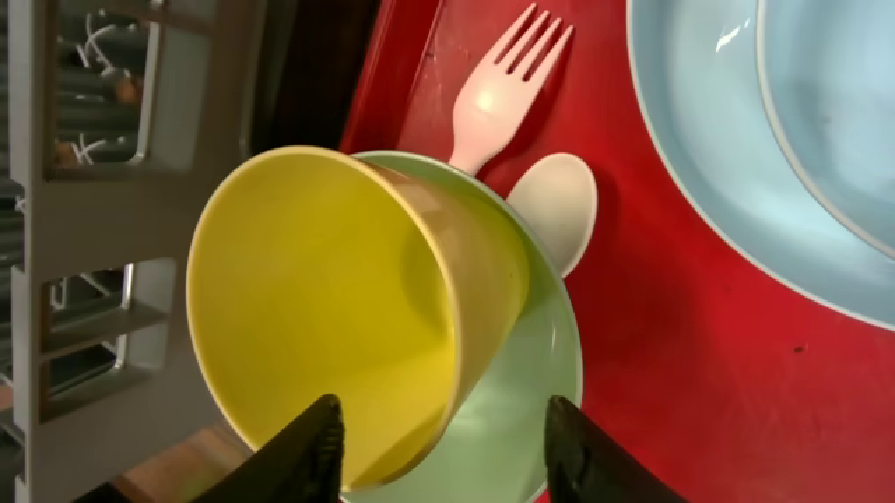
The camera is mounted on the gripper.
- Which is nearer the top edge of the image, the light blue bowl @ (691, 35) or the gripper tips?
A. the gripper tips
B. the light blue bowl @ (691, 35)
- B. the light blue bowl @ (691, 35)
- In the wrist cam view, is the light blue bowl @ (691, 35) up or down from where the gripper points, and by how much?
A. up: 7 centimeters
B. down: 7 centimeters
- A. up: 7 centimeters
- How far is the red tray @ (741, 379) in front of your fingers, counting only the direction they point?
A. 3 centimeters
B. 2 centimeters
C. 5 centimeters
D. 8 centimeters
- C. 5 centimeters
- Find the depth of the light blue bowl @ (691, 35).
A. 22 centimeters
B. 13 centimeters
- B. 13 centimeters
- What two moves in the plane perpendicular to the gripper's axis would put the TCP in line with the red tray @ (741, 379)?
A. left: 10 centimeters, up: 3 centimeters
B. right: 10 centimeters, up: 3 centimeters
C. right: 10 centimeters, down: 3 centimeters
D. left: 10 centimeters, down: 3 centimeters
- C. right: 10 centimeters, down: 3 centimeters
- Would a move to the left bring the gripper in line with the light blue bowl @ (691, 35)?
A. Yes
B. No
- B. No
